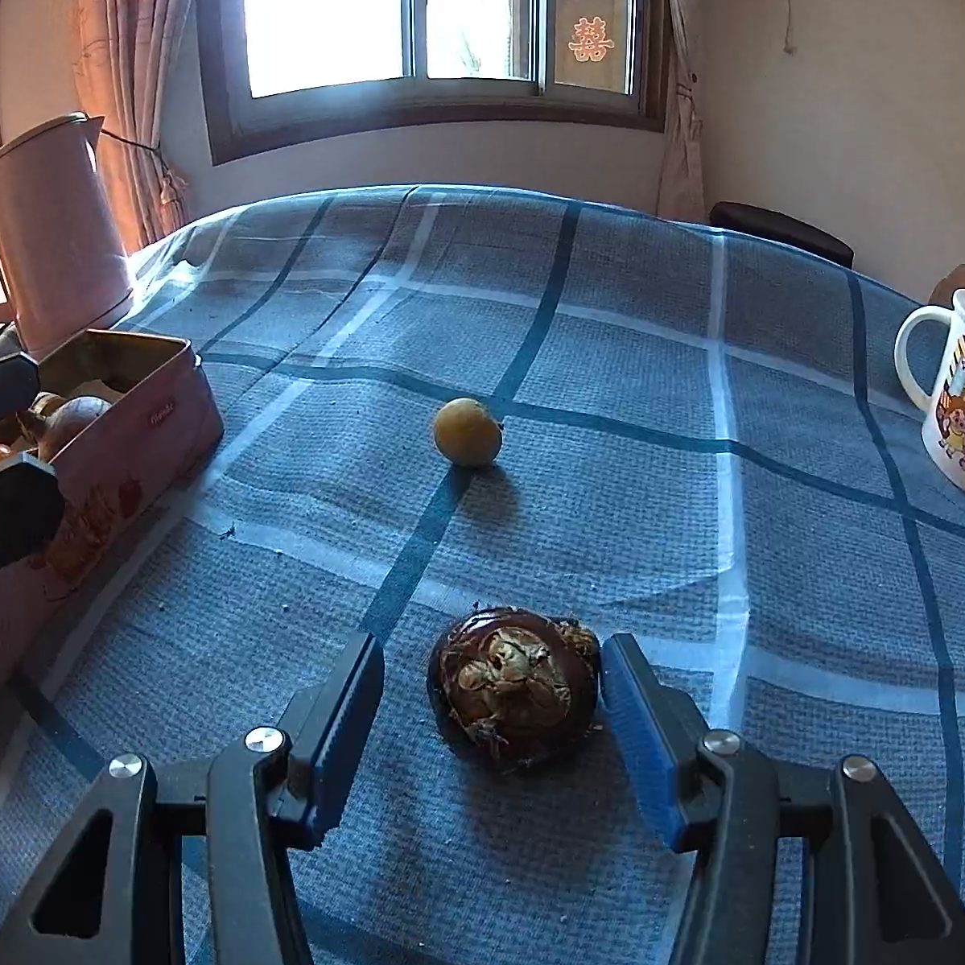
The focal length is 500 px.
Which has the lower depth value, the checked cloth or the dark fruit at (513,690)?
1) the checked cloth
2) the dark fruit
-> 2)
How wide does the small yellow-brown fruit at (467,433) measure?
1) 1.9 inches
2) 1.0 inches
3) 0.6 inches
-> 2)
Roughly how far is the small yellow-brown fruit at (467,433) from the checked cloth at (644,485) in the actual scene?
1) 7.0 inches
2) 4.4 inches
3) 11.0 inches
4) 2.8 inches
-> 4)
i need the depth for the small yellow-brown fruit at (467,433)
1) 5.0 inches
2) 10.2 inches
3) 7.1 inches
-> 3)
